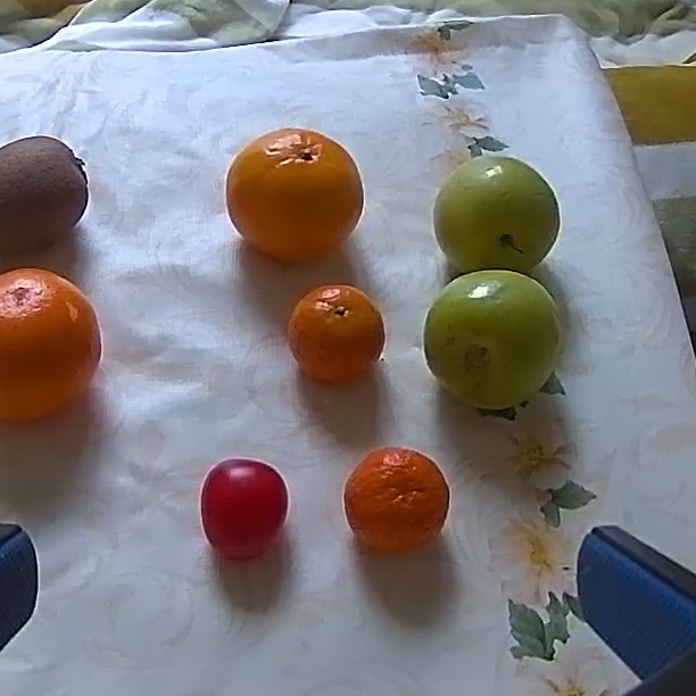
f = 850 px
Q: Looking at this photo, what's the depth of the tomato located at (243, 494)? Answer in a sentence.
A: Measured from the camera, the tomato located at (243, 494) is 28 cm away.
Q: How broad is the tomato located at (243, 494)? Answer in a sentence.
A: The real-world width of the tomato located at (243, 494) is close to 3 cm.
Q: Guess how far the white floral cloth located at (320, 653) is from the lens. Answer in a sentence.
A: From the lens, the white floral cloth located at (320, 653) is about 27 cm away.
